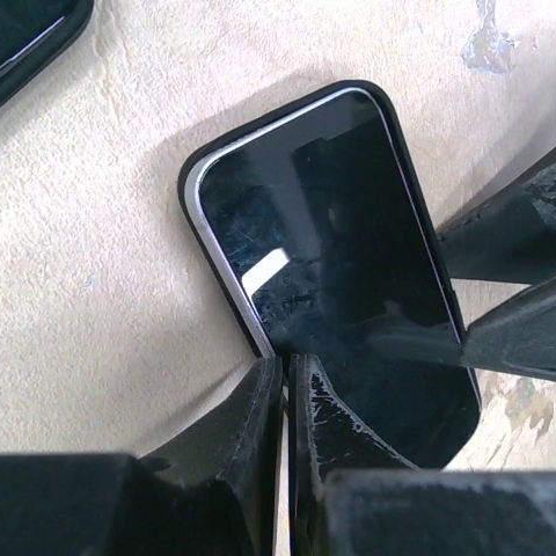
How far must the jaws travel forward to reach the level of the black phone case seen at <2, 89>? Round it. 2 cm
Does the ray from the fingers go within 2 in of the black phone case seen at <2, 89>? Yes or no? no
